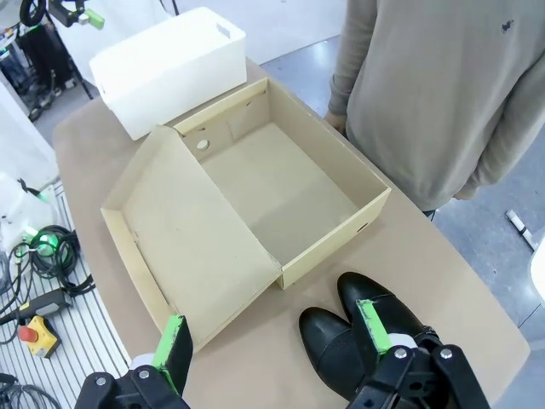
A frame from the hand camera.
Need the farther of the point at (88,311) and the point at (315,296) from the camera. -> point at (88,311)
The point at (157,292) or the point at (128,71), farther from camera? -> point at (128,71)
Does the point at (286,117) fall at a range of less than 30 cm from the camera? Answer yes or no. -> no
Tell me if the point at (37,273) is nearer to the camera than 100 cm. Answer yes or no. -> yes
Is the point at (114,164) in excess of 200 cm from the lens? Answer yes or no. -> no
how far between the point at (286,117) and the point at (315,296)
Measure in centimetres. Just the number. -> 35
